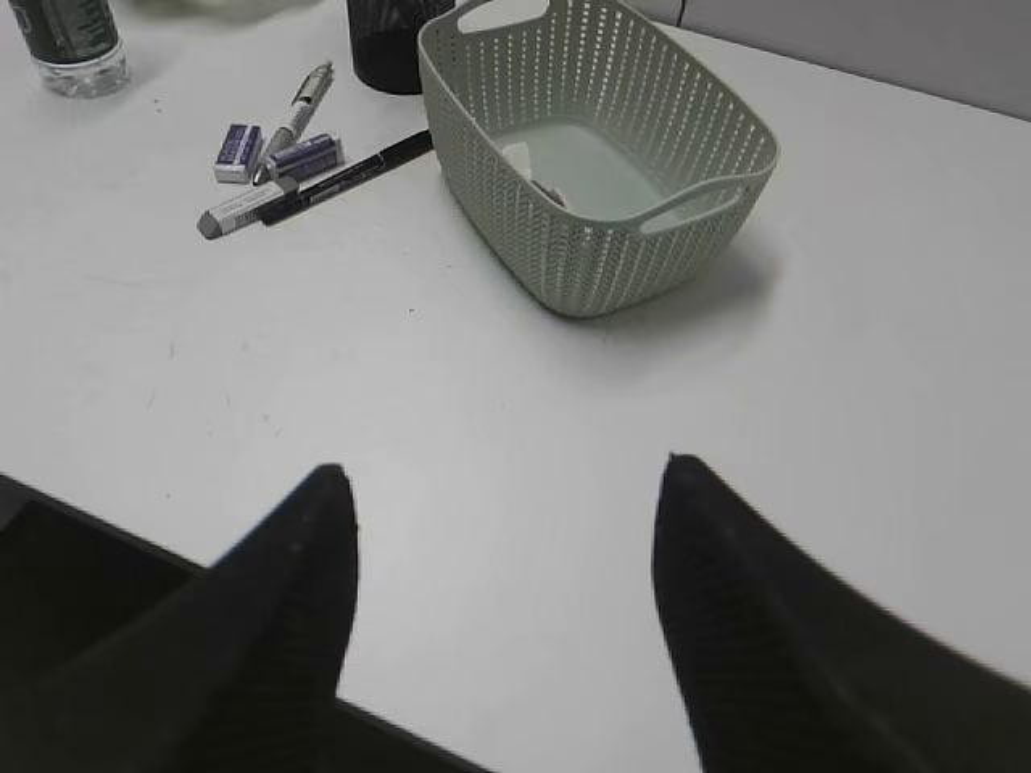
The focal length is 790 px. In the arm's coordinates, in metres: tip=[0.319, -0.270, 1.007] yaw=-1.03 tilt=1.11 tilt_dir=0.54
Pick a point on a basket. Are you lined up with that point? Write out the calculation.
Basket: at (656, 160)
Where the gripper would land if lowered vertically: below the picture
Gap right in the picture ≈ 0.107 m
Gap up in the picture ≈ 0.379 m
Picture right, in the arm's axes = (cos(yaw), sin(yaw)) = (cos(-1.03), sin(-1.03)) = (0.515, -0.857)
Picture up, in the arm's axes = (-sin(yaw), cos(yaw)) = (0.857, 0.515)
Move = gap right × picture right + gap up × picture up = 0.107 × (0.515, -0.857) + 0.379 × (0.857, 0.515) = (0.380, 0.103) m
Target = tip + move = (0.319, -0.270) + (0.380, 0.103) = (0.699, -0.167) m
Distance to move = √(0.380² + 0.103²) = 0.394 m
Lined up (within 0.02 m)? 0.394 ≥ 0.02, so no
